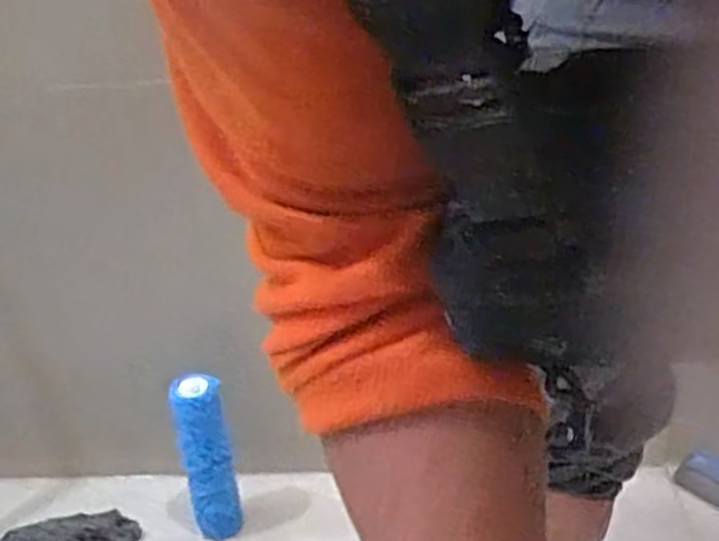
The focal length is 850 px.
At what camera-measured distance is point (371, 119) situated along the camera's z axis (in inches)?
11.07

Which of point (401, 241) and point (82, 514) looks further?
point (82, 514)

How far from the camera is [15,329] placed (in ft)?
4.280

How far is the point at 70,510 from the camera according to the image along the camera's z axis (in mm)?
1139

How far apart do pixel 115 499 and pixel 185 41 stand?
0.989 meters

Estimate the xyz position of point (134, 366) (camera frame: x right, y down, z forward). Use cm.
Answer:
(-40.3, 17.2, 153.1)

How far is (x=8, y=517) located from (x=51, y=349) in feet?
1.084

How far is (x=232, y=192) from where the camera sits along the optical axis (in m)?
0.309

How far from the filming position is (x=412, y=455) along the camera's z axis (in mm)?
295

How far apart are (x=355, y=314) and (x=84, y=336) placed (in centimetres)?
123.7

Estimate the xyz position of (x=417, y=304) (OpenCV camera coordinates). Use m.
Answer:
(0.020, 0.012, 0.299)

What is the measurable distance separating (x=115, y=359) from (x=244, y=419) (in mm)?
413

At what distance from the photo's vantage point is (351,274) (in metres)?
0.301

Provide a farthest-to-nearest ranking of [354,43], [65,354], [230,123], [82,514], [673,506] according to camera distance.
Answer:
[65,354], [82,514], [673,506], [230,123], [354,43]

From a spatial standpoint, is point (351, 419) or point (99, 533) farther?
point (99, 533)

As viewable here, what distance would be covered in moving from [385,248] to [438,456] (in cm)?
7.4

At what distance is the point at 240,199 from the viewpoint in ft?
1.010

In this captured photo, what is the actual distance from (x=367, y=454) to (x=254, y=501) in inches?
34.07

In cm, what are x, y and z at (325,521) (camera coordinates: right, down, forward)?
(-4.3, 31.6, 107.7)

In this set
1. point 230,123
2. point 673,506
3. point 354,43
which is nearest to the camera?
point 354,43

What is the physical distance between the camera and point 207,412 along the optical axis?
102.8 centimetres

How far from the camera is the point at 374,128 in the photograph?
0.928 ft

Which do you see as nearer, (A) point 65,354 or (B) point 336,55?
(B) point 336,55
